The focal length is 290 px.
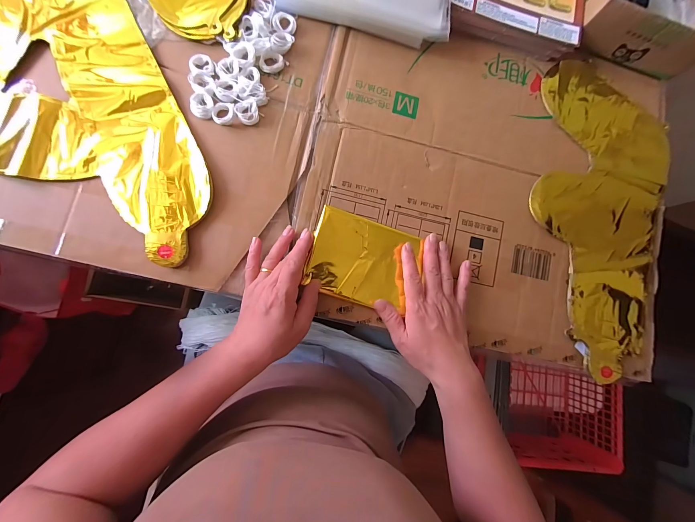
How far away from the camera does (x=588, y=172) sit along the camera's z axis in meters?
0.42

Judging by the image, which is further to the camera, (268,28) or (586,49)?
(586,49)

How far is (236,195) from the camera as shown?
0.36 m

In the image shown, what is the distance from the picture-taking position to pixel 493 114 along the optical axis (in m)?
0.41

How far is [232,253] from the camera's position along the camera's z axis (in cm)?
35.1

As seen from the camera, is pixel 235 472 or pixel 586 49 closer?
pixel 235 472

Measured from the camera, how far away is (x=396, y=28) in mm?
395

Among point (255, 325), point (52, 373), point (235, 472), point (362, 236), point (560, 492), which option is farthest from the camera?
point (52, 373)

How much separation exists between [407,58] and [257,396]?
1.639 ft

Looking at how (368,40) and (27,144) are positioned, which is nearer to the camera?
(27,144)

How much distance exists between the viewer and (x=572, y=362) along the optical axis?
0.40m

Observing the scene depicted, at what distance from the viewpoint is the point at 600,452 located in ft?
2.38

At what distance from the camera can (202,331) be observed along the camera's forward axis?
0.48 meters

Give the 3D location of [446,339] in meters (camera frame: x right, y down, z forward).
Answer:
(0.111, 0.088, 0.331)

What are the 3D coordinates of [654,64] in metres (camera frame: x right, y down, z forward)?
(0.462, -0.295, 0.442)

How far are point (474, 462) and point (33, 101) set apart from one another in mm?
648

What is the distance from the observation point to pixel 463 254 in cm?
38.8

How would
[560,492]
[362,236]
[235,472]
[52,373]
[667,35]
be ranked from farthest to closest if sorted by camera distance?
1. [52,373]
2. [560,492]
3. [667,35]
4. [362,236]
5. [235,472]

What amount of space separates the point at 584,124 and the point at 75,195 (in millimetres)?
676

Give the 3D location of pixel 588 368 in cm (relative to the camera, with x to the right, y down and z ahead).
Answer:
(32.4, 14.3, 39.4)

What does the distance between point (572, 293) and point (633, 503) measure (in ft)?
6.08

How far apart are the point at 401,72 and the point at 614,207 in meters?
0.35

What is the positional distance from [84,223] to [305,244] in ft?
0.84
